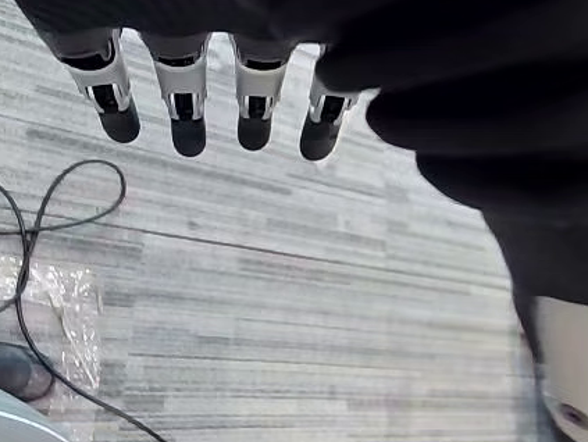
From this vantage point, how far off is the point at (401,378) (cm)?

That's 84.2 centimeters.

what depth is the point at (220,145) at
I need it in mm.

Depth: 718 millimeters.

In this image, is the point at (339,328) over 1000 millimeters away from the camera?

No.

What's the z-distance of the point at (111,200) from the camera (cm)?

That's 62.9 centimeters.

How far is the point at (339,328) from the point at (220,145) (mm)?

I'd say 397 millimeters.

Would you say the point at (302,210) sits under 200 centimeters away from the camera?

Yes.

